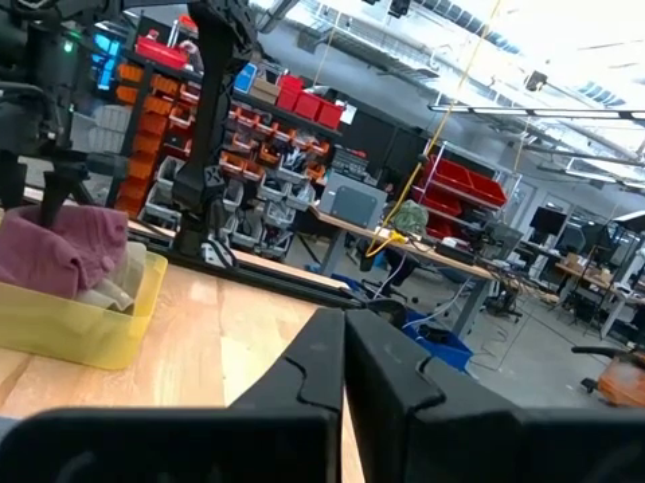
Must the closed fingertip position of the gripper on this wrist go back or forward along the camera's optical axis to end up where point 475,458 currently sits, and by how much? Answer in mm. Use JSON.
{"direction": "back", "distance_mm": 68}

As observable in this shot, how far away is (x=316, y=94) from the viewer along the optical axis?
2.168 meters

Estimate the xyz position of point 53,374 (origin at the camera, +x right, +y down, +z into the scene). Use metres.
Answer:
(-0.243, 0.120, 0.374)

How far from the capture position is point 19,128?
1.212 feet

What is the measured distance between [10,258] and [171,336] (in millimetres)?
199

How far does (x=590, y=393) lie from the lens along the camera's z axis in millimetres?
3173

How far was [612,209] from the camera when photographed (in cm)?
479.5

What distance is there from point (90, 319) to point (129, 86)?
86.65 inches

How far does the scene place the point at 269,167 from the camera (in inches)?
84.38

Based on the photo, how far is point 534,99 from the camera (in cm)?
441.6

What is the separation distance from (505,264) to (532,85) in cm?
232.8

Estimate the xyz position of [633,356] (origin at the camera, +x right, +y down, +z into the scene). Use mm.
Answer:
(2230, 827, 3214)

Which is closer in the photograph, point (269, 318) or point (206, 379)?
point (206, 379)

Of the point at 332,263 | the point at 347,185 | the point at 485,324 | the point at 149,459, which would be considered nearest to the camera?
the point at 149,459

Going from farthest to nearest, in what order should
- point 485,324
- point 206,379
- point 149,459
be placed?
point 485,324 → point 206,379 → point 149,459

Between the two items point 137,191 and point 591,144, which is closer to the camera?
point 137,191

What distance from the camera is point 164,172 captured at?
224.2 centimetres

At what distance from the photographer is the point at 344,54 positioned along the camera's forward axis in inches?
170.42

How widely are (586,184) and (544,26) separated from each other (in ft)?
6.109

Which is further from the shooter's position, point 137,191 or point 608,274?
point 608,274

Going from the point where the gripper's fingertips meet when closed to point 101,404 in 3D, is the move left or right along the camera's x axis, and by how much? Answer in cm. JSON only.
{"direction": "left", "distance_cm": 19.7}

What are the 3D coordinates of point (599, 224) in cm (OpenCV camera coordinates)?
(280.5, -17.0, 452.7)

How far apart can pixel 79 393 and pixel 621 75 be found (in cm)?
498.6

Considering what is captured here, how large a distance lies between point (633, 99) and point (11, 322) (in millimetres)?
5157

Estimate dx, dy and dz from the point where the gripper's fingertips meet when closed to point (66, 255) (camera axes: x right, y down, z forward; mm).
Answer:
(-232, -6, 261)

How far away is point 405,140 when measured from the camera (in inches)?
146.19

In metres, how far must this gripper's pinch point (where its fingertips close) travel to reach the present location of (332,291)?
0.745
